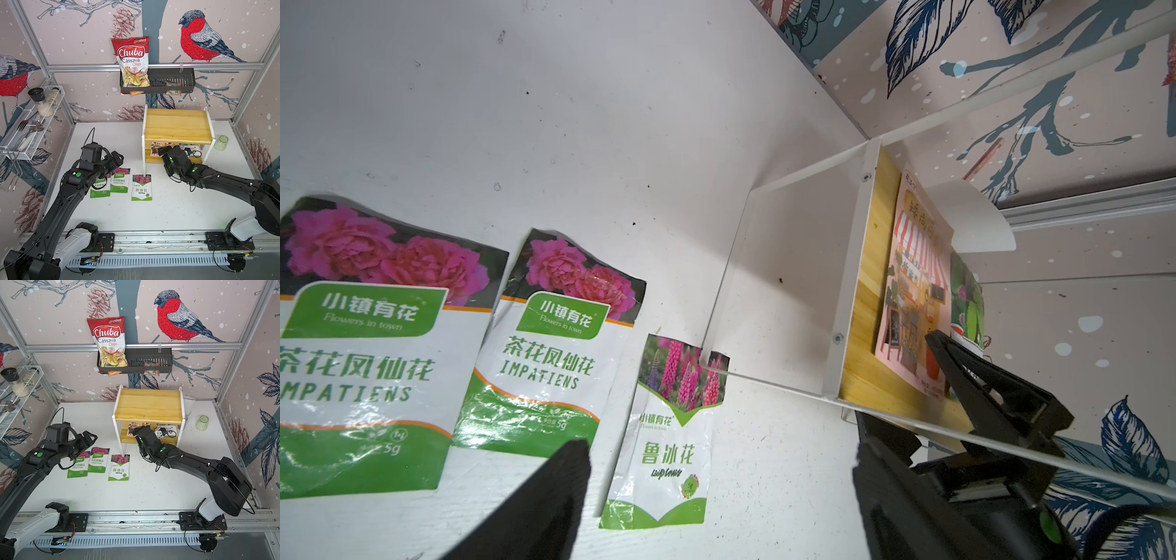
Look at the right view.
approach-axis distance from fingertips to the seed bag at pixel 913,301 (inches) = 6.8
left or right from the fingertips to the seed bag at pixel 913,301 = right
